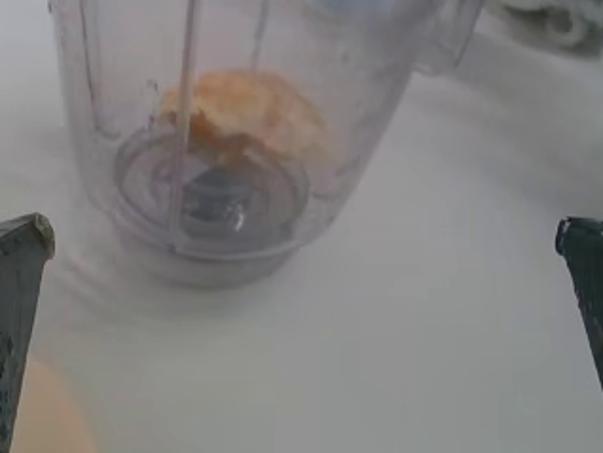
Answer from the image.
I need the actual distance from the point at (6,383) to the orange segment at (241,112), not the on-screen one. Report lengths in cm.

13.3

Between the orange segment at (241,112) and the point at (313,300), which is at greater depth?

point at (313,300)

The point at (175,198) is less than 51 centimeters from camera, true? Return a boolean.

true

